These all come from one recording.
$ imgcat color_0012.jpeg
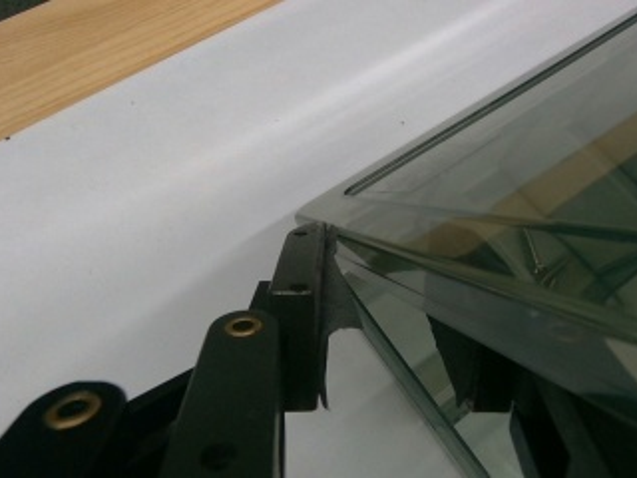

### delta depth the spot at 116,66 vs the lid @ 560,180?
Around 5.4 cm

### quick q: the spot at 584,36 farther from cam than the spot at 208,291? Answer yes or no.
Yes

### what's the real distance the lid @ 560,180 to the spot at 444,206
Around 5.8 cm

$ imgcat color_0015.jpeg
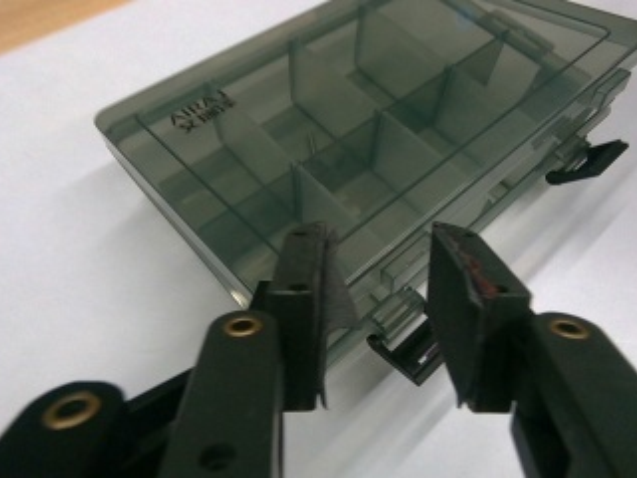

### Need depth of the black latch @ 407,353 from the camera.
Around 14.7 cm

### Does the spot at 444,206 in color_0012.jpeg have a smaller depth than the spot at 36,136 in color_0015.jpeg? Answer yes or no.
Yes

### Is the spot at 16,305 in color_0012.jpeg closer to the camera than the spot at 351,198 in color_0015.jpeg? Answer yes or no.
Yes

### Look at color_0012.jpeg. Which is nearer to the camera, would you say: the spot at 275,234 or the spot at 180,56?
The spot at 275,234

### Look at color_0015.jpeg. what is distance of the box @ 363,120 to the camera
Around 18.7 cm

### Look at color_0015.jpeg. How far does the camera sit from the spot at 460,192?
Around 15.4 cm

